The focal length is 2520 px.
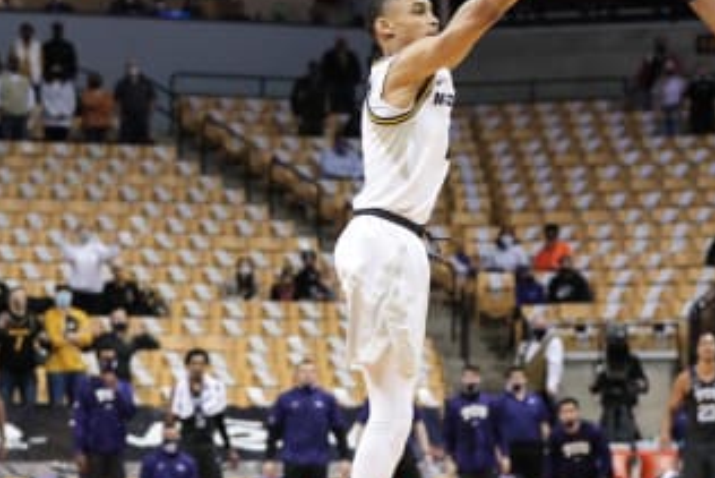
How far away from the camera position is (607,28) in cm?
3776

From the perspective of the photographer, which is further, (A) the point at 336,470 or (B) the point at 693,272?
(B) the point at 693,272

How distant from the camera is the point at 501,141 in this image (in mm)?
35243

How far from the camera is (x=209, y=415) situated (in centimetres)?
2231

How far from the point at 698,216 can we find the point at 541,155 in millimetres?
3558

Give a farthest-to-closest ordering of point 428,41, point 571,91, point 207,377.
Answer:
point 571,91
point 207,377
point 428,41

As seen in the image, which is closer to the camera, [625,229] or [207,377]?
[207,377]

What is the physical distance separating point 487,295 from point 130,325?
531cm

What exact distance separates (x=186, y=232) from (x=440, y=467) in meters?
6.84

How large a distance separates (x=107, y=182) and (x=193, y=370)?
33.1ft

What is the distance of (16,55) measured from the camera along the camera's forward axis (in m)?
33.5

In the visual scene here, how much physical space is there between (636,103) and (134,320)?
11.2 meters

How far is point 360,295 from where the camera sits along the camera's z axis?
9089 mm

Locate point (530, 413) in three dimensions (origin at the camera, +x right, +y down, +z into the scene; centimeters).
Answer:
(164, 165, 2386)

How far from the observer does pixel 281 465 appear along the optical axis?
23633mm

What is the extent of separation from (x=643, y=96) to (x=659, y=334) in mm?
7639

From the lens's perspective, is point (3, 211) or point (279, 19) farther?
point (279, 19)

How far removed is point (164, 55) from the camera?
122 feet

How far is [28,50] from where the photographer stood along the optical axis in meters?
33.4

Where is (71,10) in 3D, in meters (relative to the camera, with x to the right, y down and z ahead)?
(-4.16, -3.32, 36.83)

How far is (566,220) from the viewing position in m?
32.5

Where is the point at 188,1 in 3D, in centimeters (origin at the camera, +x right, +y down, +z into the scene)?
(-252, -355, 3776)

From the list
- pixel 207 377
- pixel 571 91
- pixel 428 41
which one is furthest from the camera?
pixel 571 91
